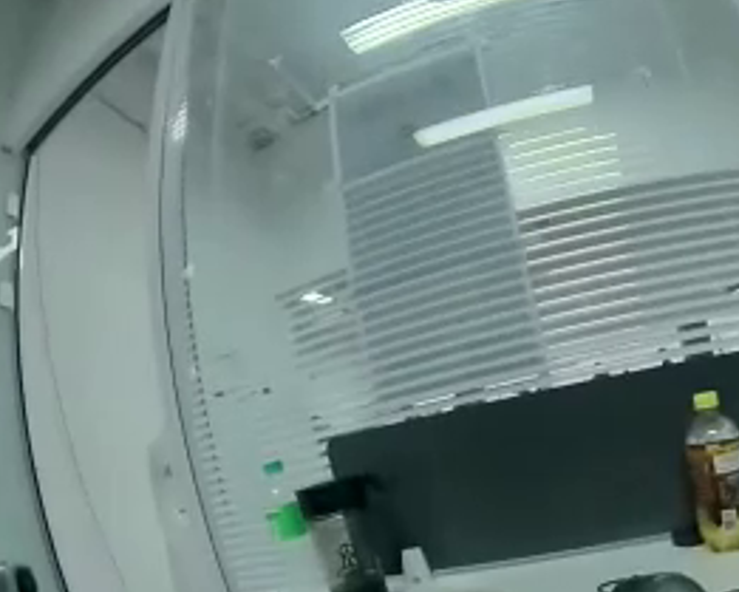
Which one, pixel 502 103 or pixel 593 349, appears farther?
pixel 502 103

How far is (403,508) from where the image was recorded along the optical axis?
23.82 inches

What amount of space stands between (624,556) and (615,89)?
760mm

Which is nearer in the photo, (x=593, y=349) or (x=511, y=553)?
(x=511, y=553)

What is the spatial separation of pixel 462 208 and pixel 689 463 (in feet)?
1.775

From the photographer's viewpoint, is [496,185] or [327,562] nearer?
[327,562]

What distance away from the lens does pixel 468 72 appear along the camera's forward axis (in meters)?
0.816

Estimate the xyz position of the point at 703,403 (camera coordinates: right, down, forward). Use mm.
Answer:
(383, 105, 389)

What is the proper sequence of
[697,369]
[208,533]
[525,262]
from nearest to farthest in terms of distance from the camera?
[697,369], [525,262], [208,533]

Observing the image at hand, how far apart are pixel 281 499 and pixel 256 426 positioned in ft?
0.766

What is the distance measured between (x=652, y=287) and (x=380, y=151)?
0.547 metres

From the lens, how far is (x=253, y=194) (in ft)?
3.250

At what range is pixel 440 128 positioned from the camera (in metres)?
0.810

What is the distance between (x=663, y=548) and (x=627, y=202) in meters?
0.532

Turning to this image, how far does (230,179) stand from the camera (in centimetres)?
103.6

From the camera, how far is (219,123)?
111.0 cm

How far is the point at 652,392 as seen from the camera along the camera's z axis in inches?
18.19

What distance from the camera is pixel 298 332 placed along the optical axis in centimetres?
85.4

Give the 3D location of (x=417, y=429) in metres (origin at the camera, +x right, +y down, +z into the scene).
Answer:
(0.062, 0.189, 0.614)

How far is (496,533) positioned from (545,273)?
410 millimetres

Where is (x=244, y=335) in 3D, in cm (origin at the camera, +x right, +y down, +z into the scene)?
(-24.8, 7.1, 92.0)

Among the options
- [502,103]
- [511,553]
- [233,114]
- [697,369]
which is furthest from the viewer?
[233,114]

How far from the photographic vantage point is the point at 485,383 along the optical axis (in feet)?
2.150
